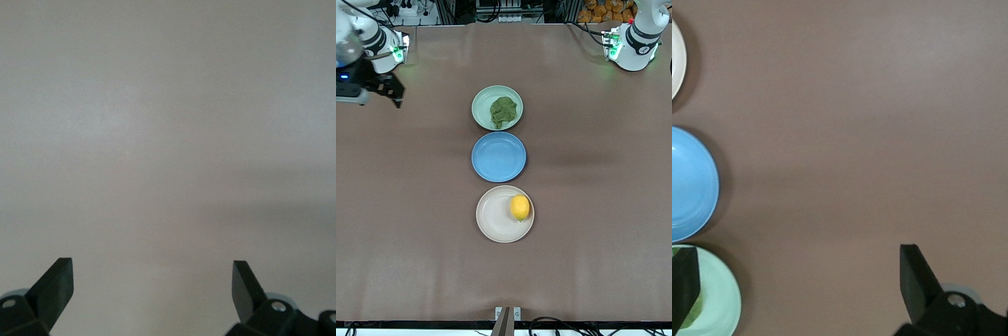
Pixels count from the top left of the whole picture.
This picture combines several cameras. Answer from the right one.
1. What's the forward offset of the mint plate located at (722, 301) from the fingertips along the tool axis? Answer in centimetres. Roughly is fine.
roughly 34 cm
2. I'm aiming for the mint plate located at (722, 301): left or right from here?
left
